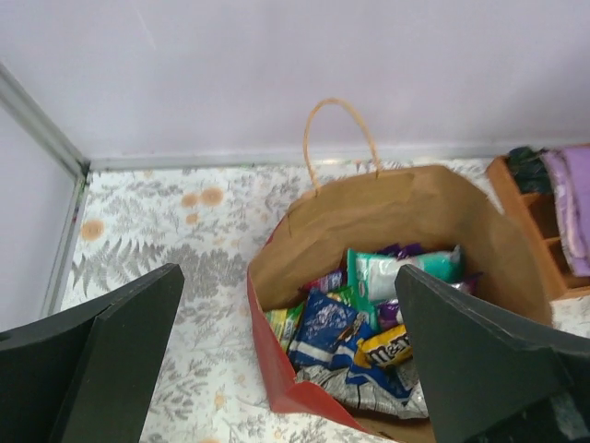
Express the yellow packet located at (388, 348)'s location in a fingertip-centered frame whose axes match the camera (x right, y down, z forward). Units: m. (0.116, 0.130, 0.289)
